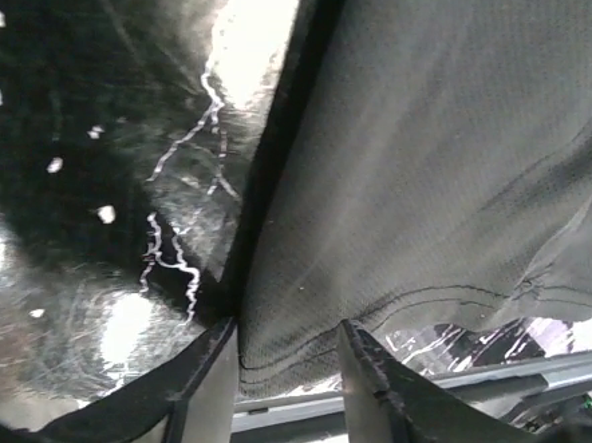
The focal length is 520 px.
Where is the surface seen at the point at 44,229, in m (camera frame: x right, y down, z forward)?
(-0.048, 0.002, 0.098)

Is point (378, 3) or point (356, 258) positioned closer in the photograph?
point (378, 3)

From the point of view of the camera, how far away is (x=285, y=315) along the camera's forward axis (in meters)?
0.147

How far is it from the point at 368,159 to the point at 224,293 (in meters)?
0.051

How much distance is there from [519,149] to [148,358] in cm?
12.0

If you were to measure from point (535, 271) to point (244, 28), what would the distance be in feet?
0.554

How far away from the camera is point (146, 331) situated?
133 mm

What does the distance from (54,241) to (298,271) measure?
60mm

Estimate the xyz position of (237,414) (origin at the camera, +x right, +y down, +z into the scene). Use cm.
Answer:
(-2.4, 7.8, 20.5)

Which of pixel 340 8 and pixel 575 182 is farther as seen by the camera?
pixel 575 182

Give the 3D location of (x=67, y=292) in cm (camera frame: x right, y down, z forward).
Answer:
(-5.0, 1.5, 11.2)

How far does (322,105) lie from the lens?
0.350ft

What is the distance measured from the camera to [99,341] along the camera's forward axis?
0.419 ft

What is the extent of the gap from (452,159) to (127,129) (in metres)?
0.086

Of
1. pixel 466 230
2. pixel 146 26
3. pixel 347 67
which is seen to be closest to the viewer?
pixel 146 26

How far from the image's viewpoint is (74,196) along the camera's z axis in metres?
0.097

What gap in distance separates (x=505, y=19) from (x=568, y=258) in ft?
0.451

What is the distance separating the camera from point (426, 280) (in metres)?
0.178

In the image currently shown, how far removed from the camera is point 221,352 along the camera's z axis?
0.113 m

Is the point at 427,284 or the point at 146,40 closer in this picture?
the point at 146,40

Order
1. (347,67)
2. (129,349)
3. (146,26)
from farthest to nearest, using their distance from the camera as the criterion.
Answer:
(129,349) > (347,67) > (146,26)

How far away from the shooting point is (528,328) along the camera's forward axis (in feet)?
0.923

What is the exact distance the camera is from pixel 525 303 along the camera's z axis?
229 mm
